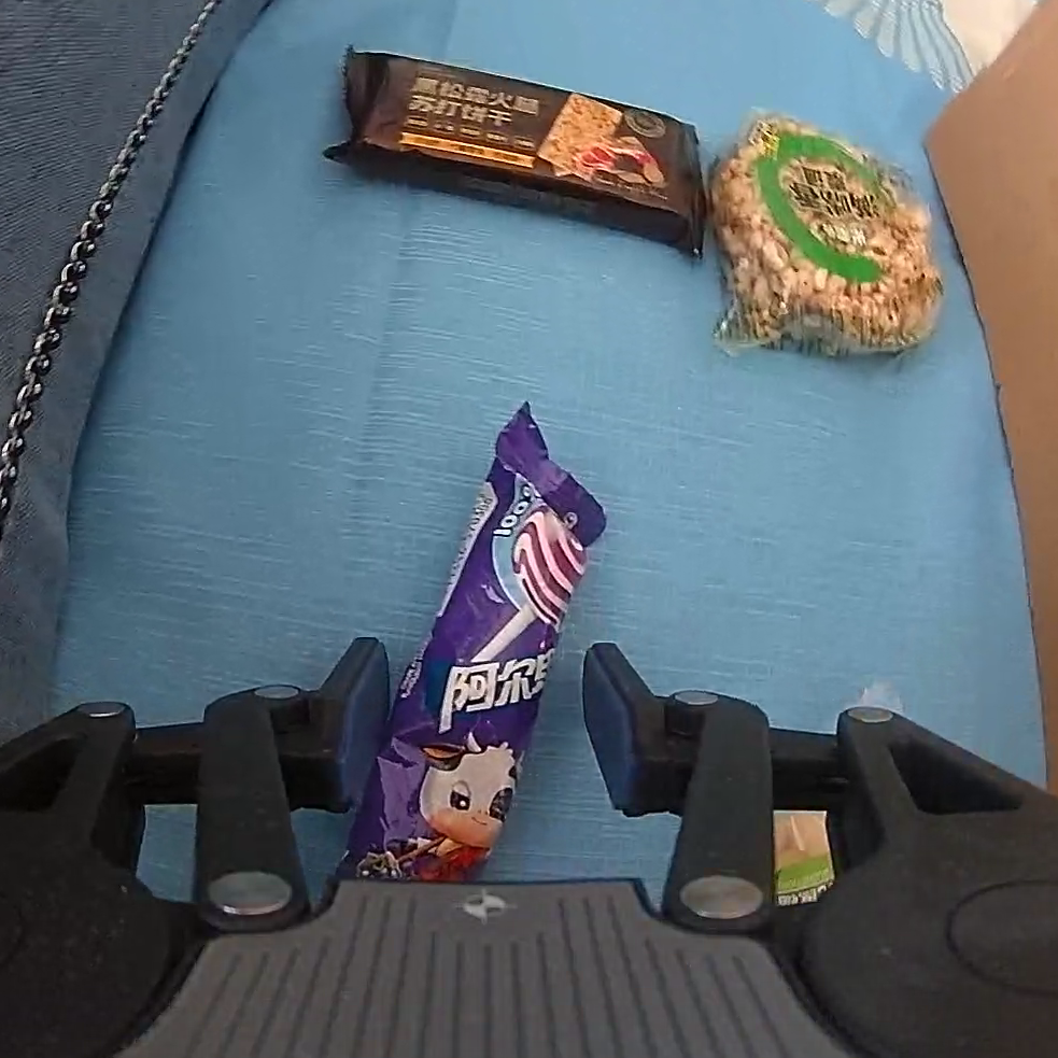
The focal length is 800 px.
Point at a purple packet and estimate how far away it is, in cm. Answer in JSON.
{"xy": [463, 717], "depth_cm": 14.3}
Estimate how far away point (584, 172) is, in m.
0.22
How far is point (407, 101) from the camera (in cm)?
22.1
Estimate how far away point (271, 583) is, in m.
0.18
